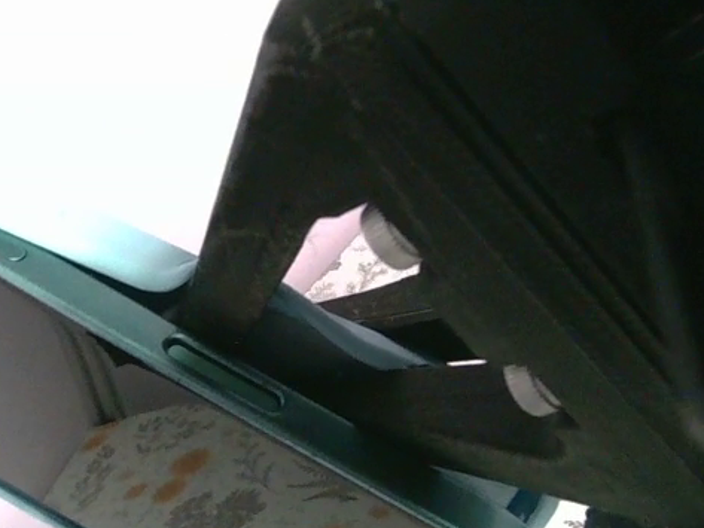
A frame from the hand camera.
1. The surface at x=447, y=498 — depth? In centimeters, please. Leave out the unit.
8.4
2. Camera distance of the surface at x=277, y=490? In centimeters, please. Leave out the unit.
8.8
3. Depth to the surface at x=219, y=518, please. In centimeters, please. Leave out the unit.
9.7
